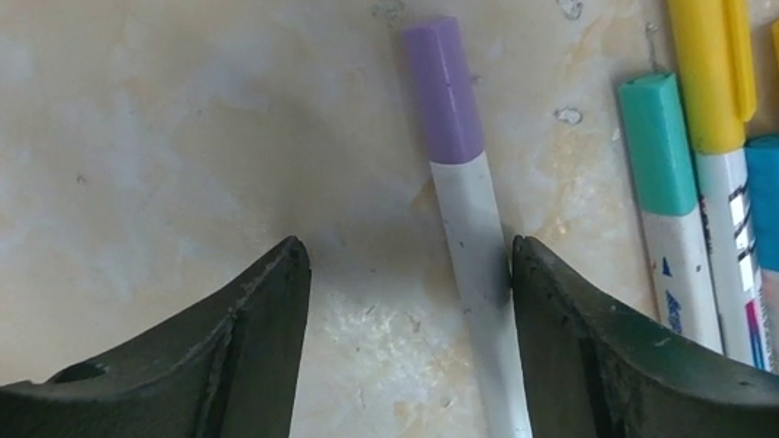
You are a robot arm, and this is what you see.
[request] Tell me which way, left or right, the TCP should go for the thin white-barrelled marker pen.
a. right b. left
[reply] a
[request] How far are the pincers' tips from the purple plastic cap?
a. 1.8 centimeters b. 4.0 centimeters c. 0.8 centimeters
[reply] b
